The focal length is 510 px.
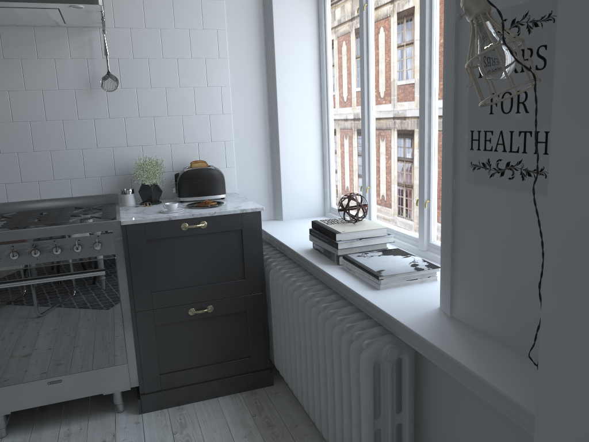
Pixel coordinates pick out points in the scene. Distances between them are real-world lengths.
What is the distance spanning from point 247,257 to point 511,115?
1700mm

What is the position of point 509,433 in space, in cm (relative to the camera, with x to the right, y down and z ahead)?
(61, 61, 146)

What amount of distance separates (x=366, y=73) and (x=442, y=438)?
1.80 meters

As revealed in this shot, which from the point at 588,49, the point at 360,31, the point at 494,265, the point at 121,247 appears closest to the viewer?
the point at 588,49

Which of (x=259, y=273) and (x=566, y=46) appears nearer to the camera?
(x=566, y=46)

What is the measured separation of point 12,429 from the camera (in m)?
2.60

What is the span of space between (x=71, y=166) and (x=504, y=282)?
2460 millimetres

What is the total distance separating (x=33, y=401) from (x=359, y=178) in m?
2.06

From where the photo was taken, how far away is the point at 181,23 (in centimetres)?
300

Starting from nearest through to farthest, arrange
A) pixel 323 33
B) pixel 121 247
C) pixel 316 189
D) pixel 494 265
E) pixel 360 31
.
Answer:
pixel 494 265, pixel 121 247, pixel 360 31, pixel 323 33, pixel 316 189

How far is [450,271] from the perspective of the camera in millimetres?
1624

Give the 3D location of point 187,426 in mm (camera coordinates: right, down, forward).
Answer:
(-534, 1027, 2555)

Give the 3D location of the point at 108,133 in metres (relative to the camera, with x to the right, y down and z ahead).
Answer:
(-1.09, -0.51, 2.97)

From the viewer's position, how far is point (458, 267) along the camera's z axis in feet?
5.25

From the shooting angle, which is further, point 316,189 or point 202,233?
point 316,189

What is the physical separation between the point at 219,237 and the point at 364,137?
953 mm

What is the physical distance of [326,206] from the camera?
339cm

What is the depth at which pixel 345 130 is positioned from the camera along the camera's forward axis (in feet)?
10.1

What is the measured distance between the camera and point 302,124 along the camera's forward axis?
10.7 feet

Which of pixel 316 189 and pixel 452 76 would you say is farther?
pixel 316 189

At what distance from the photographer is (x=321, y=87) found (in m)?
3.27

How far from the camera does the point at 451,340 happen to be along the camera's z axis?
1476mm

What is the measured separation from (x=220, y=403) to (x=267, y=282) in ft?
2.27
